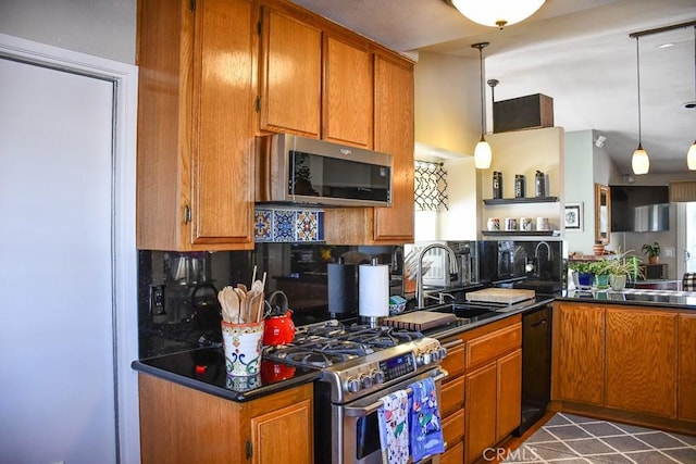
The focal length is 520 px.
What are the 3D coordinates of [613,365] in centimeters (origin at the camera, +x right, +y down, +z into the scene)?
(191, 96, 374)

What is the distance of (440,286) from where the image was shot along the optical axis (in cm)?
395

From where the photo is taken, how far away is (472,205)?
4.24m

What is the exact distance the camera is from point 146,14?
2.07 metres

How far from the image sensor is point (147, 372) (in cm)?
200

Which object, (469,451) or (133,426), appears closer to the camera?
(133,426)

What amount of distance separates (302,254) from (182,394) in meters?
1.02

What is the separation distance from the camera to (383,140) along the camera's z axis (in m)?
2.84

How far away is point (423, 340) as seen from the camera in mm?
2375

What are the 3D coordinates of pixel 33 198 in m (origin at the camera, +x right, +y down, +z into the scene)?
(-1.12, -0.12, 1.86)

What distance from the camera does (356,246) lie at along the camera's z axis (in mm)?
2980

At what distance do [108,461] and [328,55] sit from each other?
2.01 meters

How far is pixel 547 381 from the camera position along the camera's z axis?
12.7 ft

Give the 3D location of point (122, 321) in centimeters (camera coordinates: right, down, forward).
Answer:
(-90, 36, 207)

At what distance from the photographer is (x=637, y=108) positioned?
578cm

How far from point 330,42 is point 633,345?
2943 millimetres

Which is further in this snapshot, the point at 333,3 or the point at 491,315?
the point at 491,315

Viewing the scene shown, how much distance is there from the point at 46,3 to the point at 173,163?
71 centimetres

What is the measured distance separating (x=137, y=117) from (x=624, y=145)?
7.05 metres

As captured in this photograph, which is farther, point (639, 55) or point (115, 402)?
point (639, 55)

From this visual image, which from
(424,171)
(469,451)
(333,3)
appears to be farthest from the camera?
(424,171)

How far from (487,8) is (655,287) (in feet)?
16.0

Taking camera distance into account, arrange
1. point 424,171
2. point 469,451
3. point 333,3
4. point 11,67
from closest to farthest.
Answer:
point 11,67 < point 333,3 < point 469,451 < point 424,171
